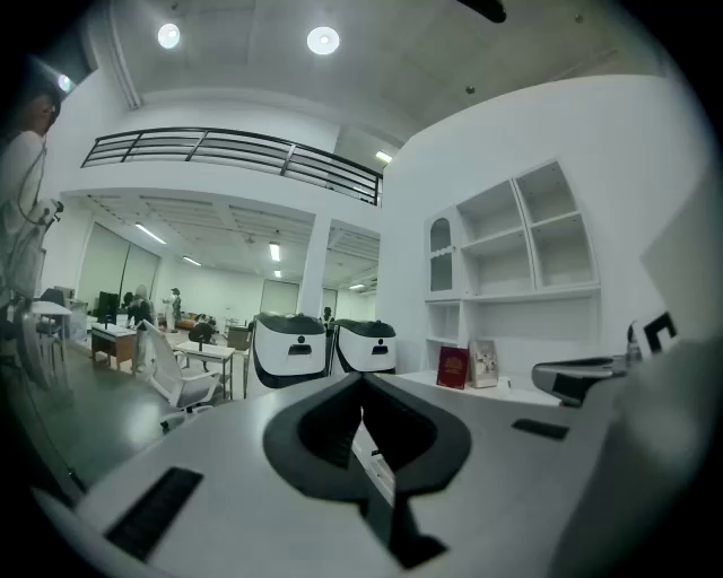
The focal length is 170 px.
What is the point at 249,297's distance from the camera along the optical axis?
4.91 meters

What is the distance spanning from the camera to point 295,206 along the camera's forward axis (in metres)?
2.01

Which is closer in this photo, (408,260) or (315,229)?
(408,260)

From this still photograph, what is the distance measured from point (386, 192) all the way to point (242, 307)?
17.247 ft

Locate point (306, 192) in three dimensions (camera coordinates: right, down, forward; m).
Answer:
(-0.733, -1.295, 2.073)

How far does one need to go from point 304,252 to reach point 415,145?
3.21m

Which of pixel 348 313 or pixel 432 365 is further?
pixel 348 313

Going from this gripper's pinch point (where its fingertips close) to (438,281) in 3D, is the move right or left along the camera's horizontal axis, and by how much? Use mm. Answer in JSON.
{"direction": "right", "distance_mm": 522}

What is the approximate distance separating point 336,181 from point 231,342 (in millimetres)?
4715

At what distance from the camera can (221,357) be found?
5.420 ft

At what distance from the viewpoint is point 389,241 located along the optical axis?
90.32 inches

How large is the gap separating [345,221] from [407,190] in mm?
942

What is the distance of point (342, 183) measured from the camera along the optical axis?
2577 mm

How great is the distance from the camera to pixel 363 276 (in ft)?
15.13

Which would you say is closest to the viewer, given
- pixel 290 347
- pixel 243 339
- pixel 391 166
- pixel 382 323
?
pixel 290 347

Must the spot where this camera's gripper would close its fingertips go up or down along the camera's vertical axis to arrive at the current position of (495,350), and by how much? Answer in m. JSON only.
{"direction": "down", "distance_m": 0.340}

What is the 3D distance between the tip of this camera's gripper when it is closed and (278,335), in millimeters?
1158

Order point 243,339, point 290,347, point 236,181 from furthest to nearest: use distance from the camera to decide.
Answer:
1. point 243,339
2. point 236,181
3. point 290,347

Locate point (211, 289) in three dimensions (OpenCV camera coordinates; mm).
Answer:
(-4785, 43, 4462)

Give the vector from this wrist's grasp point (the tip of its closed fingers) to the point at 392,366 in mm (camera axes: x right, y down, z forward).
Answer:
(283, 673, 1380)

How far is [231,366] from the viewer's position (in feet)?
6.25

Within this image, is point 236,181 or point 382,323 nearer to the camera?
point 382,323

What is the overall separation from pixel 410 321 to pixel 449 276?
0.77 metres

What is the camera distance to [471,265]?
1.02 m

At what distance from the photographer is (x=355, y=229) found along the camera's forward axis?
2.46m

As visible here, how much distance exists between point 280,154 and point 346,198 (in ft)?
4.39

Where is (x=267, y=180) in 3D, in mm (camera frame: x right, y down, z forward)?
(-1228, -1420, 1853)
